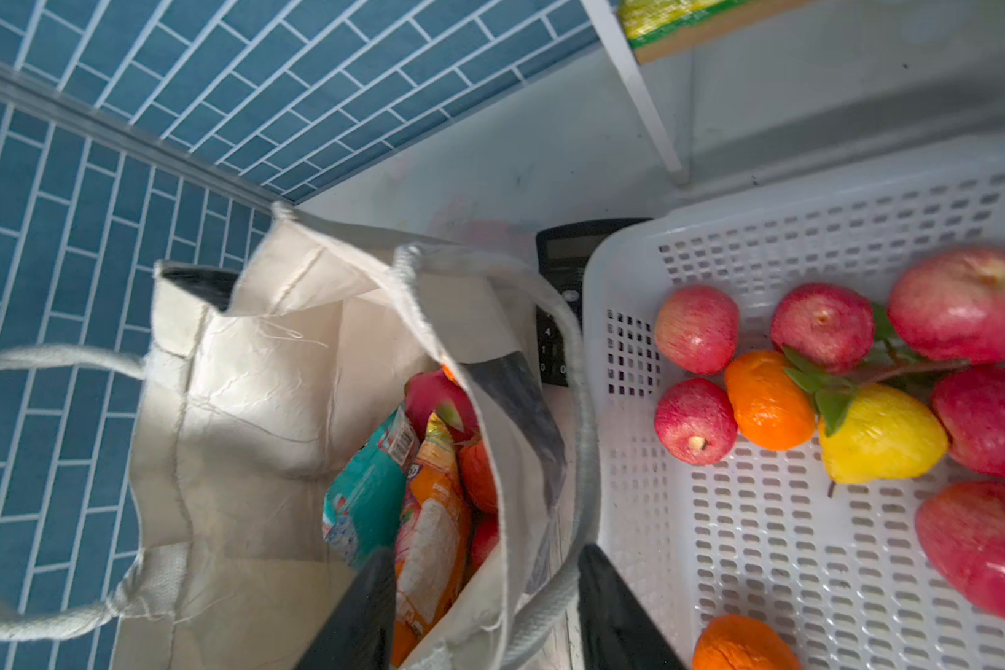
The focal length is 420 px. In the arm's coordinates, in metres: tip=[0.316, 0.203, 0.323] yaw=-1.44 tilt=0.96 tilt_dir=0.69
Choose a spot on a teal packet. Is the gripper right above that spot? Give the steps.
Teal packet: at (364, 495)
Spot straight below the gripper: (706, 497)
Error right in the image ≈ -0.201 m
Error up in the image ≈ 0.002 m
Image right, in the arm's axes = (cos(yaw), sin(yaw)) = (cos(-1.44), sin(-1.44)) = (0.130, -0.991)
Image up, in the arm's axes = (-sin(yaw), cos(yaw)) = (0.991, 0.130)
Move = error right × image right + error up × image up = -0.201 × (0.130, -0.991) + 0.002 × (0.991, 0.130) = (-0.024, 0.199) m
New position = tip + move = (0.316, 0.203) + (-0.024, 0.199) = (0.292, 0.402) m
Distance to move = √((-0.024)² + 0.199²) = 0.200 m
Lined up (within 0.02 m)? 0.200 ≥ 0.02, so no
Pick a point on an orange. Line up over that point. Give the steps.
Orange: at (773, 409)
Spot straight below the gripper: (706, 497)
Error right in the image ≈ 0.056 m
Error up in the image ≈ 0.053 m
Image right, in the arm's axes = (cos(yaw), sin(yaw)) = (cos(-1.44), sin(-1.44)) = (0.130, -0.991)
Image up, in the arm's axes = (-sin(yaw), cos(yaw)) = (0.991, 0.130)
Move = error right × image right + error up × image up = 0.056 × (0.130, -0.991) + 0.053 × (0.991, 0.130) = (0.060, -0.049) m
New position = tip + move = (0.316, 0.203) + (0.060, -0.049) = (0.376, 0.154) m
Distance to move = √(0.060² + (-0.049)²) = 0.077 m
Lined up before the move (within 0.02 m)? 0.077 ≥ 0.02, so no
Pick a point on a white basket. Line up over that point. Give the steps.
White basket: at (733, 537)
Spot straight below the gripper: (706, 497)
Error right in the image ≈ 0.014 m
Error up in the image ≈ -0.027 m
Image right, in the arm's axes = (cos(yaw), sin(yaw)) = (cos(-1.44), sin(-1.44)) = (0.130, -0.991)
Image up, in the arm's axes = (-sin(yaw), cos(yaw)) = (0.991, 0.130)
Move = error right × image right + error up × image up = 0.014 × (0.130, -0.991) + (-0.027) × (0.991, 0.130) = (-0.025, -0.017) m
New position = tip + move = (0.316, 0.203) + (-0.025, -0.017) = (0.291, 0.186) m
Distance to move = √((-0.025)² + (-0.017)²) = 0.030 m
Lined up before the move (within 0.02 m)? 0.030 ≥ 0.02, so no
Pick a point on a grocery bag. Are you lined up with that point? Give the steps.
Grocery bag: at (290, 345)
Spot straight below the gripper: (706, 497)
Error right in the image ≈ -0.259 m
Error up in the image ≈ 0.111 m
Image right, in the arm's axes = (cos(yaw), sin(yaw)) = (cos(-1.44), sin(-1.44)) = (0.130, -0.991)
Image up, in the arm's axes = (-sin(yaw), cos(yaw)) = (0.991, 0.130)
Move = error right × image right + error up × image up = -0.259 × (0.130, -0.991) + 0.111 × (0.991, 0.130) = (0.076, 0.271) m
New position = tip + move = (0.316, 0.203) + (0.076, 0.271) = (0.392, 0.474) m
Distance to move = √(0.076² + 0.271²) = 0.281 m
Lined up (within 0.02 m)? 0.281 ≥ 0.02, so no
